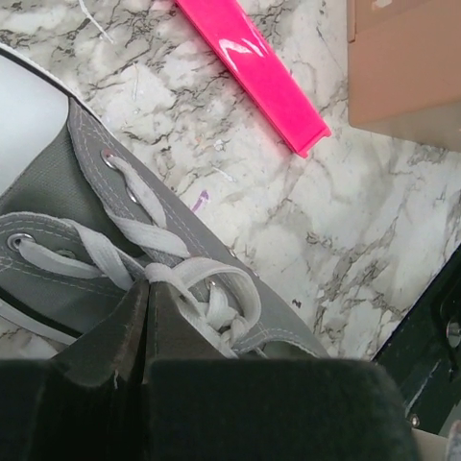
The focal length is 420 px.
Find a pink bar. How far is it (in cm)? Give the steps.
Location: (219, 18)
Endpoints: (238, 80), (273, 52)
Span in the image = √((273 - 238)² + (80 - 52)²) = 45 px
Physical span ≈ 2.5 cm
Depth = focal length · physical span / span in the image = 420 · 2.5 / 45 = 23.3 cm
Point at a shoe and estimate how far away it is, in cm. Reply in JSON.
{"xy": [27, 206], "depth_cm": 14.5}
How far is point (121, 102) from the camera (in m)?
0.21
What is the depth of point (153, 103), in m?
0.22
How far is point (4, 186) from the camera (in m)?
0.14
